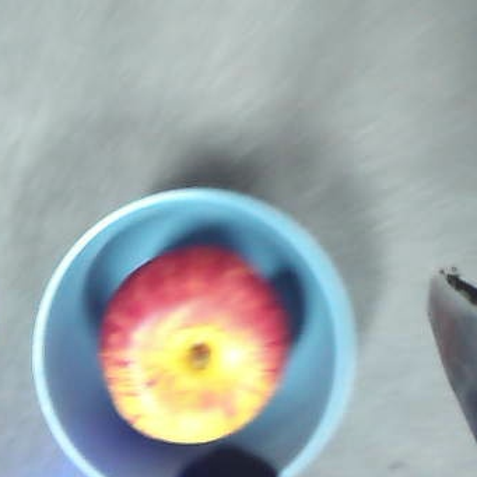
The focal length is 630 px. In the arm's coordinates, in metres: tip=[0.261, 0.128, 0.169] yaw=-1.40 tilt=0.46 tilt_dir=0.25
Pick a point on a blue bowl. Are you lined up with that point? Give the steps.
Blue bowl: pixel (139, 467)
Spot straight below the gripper: (227, 255)
Gap right in the image: about -0.034 m
Gap up in the image: about -0.083 m
Image right, in the arm's axes = (cos(yaw), sin(yaw)) = (cos(-1.40), sin(-1.40)) = (0.170, -0.985)
Image up, in the arm's axes = (-sin(yaw), cos(yaw)) = (0.985, 0.170)
Move = gap right * image right + gap up * image up = -0.034 * (0.170, -0.985) + (-0.083) * (0.985, 0.170) = (-0.088, 0.019) m
New position = tip + move = (0.261, 0.128) + (-0.088, 0.019) = (0.173, 0.147) m
Length of the move = sqrt((-0.088)^2 + 0.019^2) = 0.090 m
Lined up (within 0.02 m)? 0.090 >= 0.02, so no
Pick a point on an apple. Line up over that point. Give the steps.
Apple: pixel (195, 333)
Spot straight below the gripper: (227, 255)
Gap right in the image: about -0.011 m
Gap up in the image: about -0.029 m
Image right, in the arm's axes = (cos(yaw), sin(yaw)) = (cos(-1.40), sin(-1.40)) = (0.170, -0.985)
Image up, in the arm's axes = (-sin(yaw), cos(yaw)) = (0.985, 0.170)
Move = gap right * image right + gap up * image up = -0.011 * (0.170, -0.985) + (-0.029) * (0.985, 0.170) = (-0.030, 0.006) m
New position = tip + move = (0.261, 0.128) + (-0.030, 0.006) = (0.231, 0.134) m
Length of the move = sqrt((-0.030)^2 + 0.006^2) = 0.031 m
Lined up before moving (within 0.02 m)? 0.031 >= 0.02, so no
